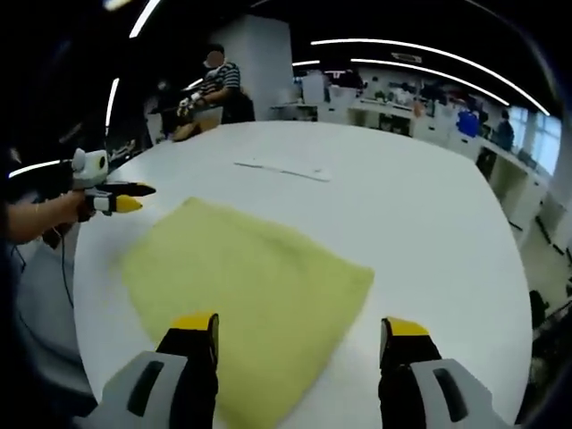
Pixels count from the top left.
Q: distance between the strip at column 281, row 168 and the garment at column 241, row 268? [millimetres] about 291 millimetres
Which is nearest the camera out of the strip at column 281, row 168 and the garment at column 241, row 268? the garment
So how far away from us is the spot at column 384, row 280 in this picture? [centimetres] about 19.1 centimetres
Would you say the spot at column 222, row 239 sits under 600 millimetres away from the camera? yes
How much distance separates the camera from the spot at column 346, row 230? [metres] about 0.258 metres
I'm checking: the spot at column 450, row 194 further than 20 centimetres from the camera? yes
